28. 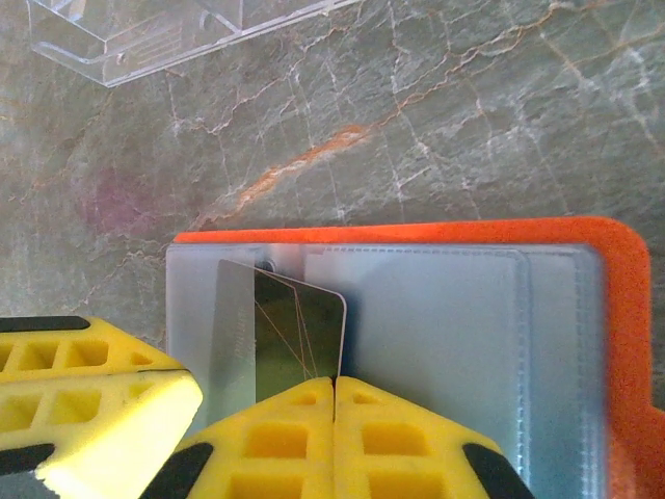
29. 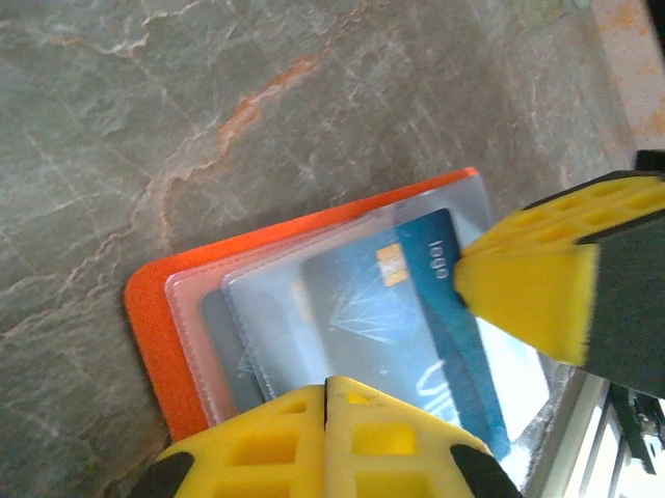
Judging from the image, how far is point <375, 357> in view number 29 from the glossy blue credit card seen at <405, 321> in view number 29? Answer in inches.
Approx. 0.6 inches
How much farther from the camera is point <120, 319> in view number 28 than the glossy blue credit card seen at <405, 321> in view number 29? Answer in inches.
2.7 inches
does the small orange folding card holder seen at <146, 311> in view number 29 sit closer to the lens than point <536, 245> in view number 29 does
Yes
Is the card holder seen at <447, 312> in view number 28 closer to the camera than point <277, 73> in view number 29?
Yes
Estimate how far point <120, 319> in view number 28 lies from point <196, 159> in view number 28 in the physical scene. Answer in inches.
Approx. 3.4 inches
